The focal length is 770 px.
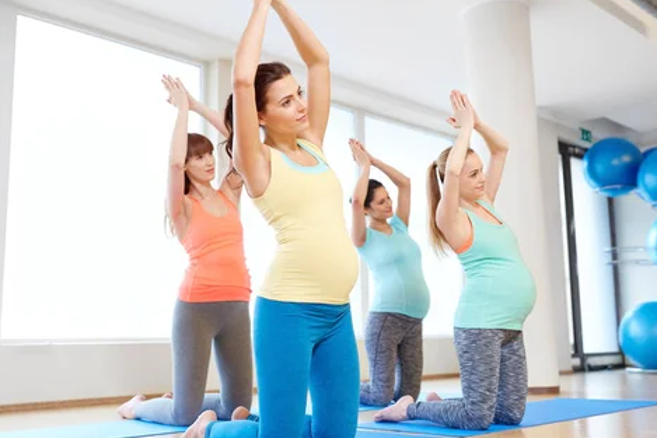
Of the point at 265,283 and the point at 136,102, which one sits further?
the point at 136,102

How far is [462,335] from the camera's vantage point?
2.88 metres

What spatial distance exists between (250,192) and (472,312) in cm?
117

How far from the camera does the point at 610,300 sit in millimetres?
8675

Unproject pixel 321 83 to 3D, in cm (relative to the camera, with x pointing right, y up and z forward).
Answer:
(-2, 41, 230)

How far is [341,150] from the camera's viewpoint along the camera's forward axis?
670 centimetres

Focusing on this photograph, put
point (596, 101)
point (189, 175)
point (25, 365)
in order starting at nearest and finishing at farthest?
point (189, 175)
point (25, 365)
point (596, 101)

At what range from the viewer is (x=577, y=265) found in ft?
27.0

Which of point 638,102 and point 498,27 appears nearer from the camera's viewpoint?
point 498,27

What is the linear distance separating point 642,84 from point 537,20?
198 centimetres

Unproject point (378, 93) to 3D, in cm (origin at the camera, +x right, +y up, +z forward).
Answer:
(44, 110, 665)

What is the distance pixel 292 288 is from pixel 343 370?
0.92 feet

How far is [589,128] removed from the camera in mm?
8229

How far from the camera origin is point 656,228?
7184 millimetres

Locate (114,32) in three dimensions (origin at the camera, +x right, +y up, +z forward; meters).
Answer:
(-1.42, 1.23, 5.06)

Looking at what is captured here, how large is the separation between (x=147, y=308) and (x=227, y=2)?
206 centimetres

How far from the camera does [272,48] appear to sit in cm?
561

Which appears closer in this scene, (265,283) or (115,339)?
(265,283)

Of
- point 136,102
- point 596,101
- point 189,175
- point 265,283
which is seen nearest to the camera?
point 265,283

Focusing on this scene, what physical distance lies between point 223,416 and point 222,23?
2.96 m

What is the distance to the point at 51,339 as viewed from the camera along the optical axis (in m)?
4.52

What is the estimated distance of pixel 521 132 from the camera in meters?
4.85

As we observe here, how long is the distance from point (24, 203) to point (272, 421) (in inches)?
117
